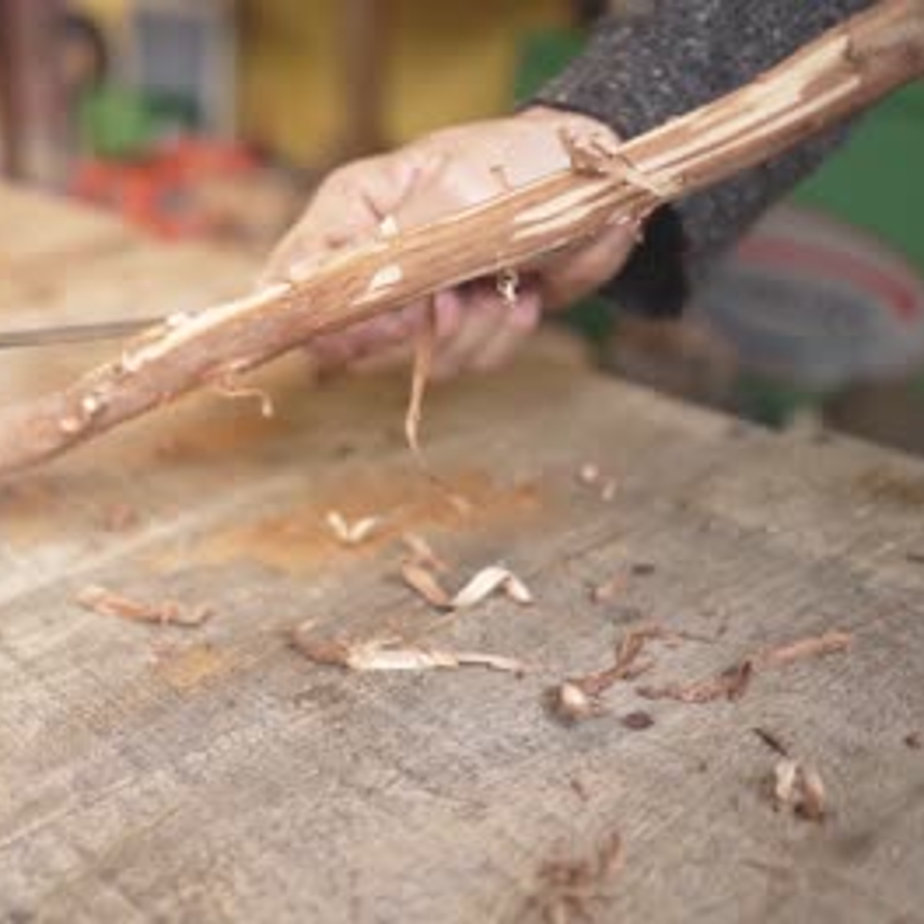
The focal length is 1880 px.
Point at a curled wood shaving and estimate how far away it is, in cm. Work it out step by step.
Pixel: (393, 656)
Opposite edges: (292, 642), (523, 666)
Span in the image = √((523 - 292)² + (666 - 642)²) = 232 px
True span ≈ 6.0 cm
Distance = focal length × true span / span in the image = 1880 × 6.0 / 232 = 48.6 cm
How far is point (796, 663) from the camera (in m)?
0.487
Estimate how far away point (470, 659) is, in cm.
48.9
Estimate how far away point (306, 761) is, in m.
0.457
